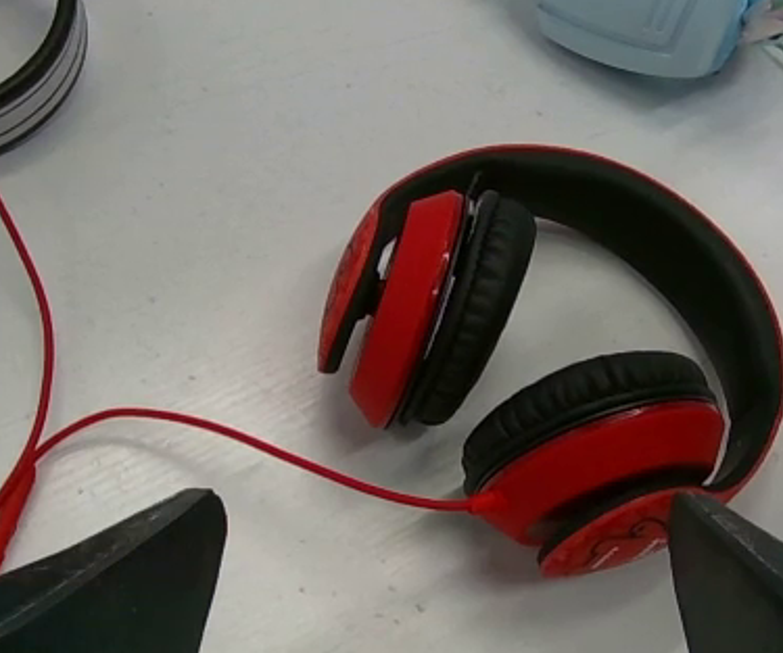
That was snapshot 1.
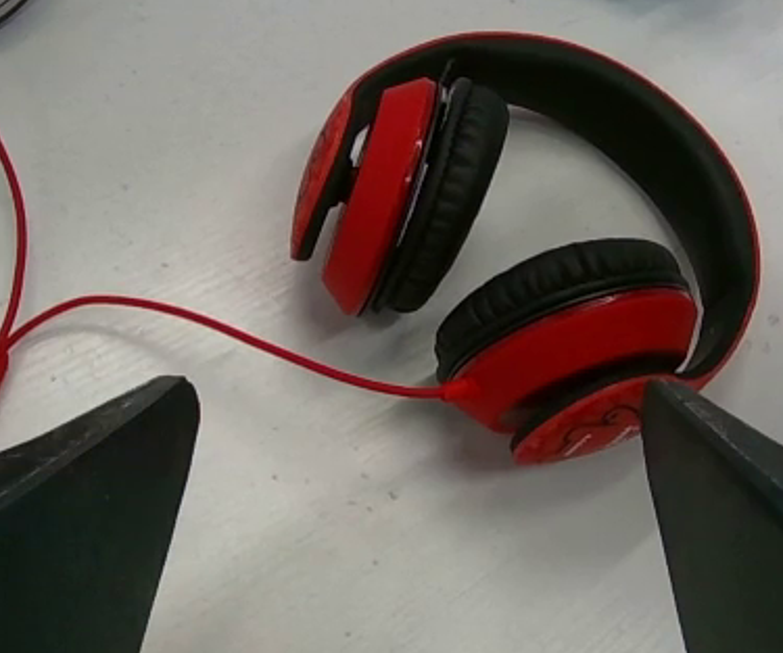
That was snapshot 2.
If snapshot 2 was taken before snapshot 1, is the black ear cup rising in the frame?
No
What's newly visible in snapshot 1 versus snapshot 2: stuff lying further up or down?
Up
